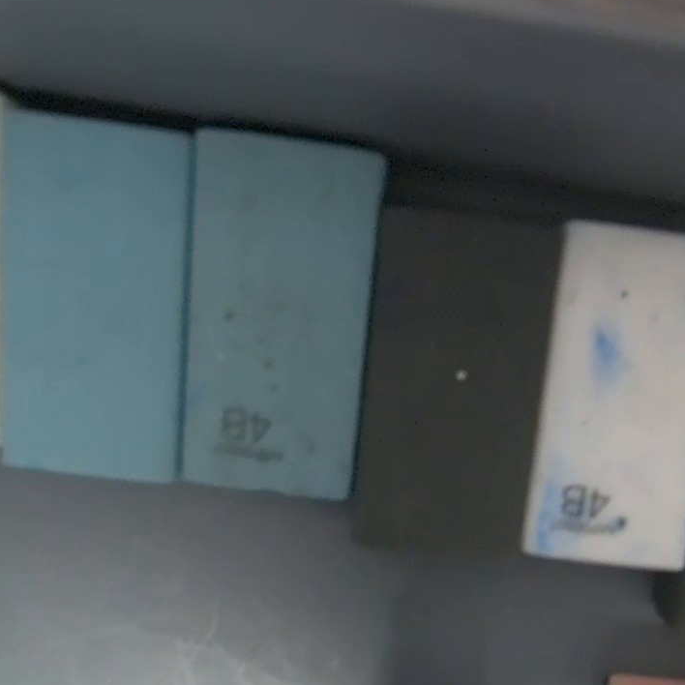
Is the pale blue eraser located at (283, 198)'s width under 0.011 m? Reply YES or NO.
NO.
